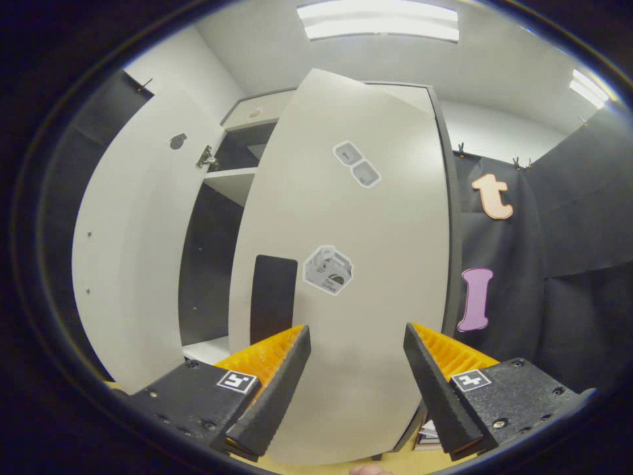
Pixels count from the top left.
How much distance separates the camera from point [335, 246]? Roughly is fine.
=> 0.24m
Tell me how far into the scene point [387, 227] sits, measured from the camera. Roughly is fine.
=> 0.24m
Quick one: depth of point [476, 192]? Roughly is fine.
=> 0.70m
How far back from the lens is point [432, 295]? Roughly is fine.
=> 0.23m
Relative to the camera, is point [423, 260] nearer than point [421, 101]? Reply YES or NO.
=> YES
